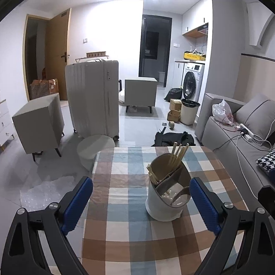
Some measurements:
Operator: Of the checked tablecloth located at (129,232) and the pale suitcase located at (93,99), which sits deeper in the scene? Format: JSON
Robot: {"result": "pale suitcase"}
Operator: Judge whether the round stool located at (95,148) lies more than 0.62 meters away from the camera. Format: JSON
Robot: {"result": true}
